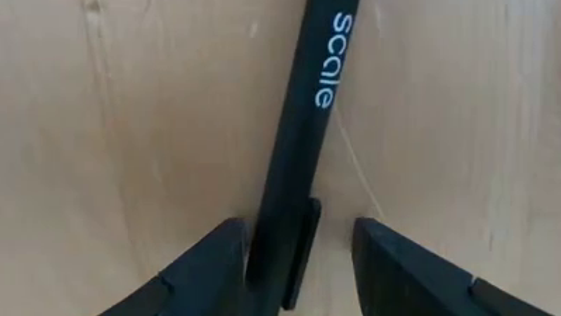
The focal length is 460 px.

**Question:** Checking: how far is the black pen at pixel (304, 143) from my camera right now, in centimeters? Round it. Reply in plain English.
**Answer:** The camera is separated from the black pen at pixel (304, 143) by 9 centimeters.

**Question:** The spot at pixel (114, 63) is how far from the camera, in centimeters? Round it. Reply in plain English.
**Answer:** In camera coordinates, the spot at pixel (114, 63) has a depth of 9 centimeters.

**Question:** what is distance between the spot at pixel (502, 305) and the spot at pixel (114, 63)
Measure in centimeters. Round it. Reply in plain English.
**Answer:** The real-world distance between the spot at pixel (502, 305) and the spot at pixel (114, 63) is approximately 8 centimeters.

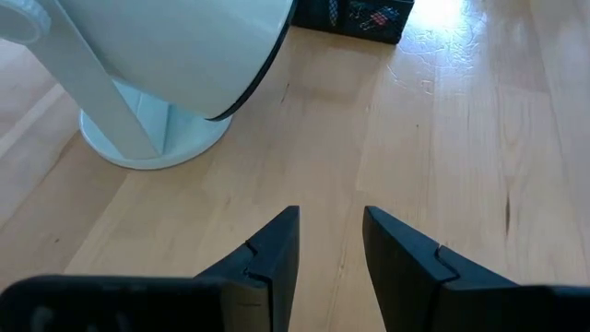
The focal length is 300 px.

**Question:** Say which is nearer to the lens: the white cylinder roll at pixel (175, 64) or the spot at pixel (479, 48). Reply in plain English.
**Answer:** Weighing the white cylinder roll at pixel (175, 64) against the spot at pixel (479, 48) for camera distance, the nearer is the white cylinder roll at pixel (175, 64).

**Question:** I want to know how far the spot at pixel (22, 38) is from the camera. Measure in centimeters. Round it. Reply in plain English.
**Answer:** The distance between the lens and the spot at pixel (22, 38) is 9 centimeters.

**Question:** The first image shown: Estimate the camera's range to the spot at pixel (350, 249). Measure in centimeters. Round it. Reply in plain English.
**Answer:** The distance from the camera to the spot at pixel (350, 249) comes out to 11 centimeters.

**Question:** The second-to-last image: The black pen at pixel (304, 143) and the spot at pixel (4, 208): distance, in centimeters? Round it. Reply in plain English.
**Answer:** Measured in 3D, the distance from the black pen at pixel (304, 143) to the spot at pixel (4, 208) is 7 centimeters.

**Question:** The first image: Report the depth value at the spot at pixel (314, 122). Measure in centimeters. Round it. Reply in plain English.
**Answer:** The spot at pixel (314, 122) sits 9 centimeters from the camera.

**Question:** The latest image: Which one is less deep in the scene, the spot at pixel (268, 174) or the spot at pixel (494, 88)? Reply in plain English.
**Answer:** From the camera's viewpoint, the closer of the spot at pixel (268, 174) and the spot at pixel (494, 88) is the spot at pixel (268, 174).

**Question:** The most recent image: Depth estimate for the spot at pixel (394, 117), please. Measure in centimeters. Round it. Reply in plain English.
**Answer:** From the look of it, the spot at pixel (394, 117) is 23 centimeters from the camera.

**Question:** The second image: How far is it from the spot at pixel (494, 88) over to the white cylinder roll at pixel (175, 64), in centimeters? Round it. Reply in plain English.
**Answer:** From the spot at pixel (494, 88) to the white cylinder roll at pixel (175, 64) it is 25 centimeters.

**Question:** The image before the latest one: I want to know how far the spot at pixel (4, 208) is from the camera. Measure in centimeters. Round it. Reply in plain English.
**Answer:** From the lens, the spot at pixel (4, 208) is about 9 centimeters away.

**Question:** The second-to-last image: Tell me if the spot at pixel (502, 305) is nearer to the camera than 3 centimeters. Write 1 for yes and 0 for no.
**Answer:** 0

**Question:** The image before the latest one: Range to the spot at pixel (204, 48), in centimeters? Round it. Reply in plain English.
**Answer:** The depth of the spot at pixel (204, 48) is 9 centimeters.

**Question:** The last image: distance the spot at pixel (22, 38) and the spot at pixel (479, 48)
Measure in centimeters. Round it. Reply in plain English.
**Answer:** The spot at pixel (479, 48) lies at a distance from the spot at pixel (22, 38) of about 32 centimeters.

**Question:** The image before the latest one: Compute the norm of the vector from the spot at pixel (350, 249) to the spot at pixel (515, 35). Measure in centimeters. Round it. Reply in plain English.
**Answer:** The spot at pixel (515, 35) lies at a distance from the spot at pixel (350, 249) of about 6 centimeters.

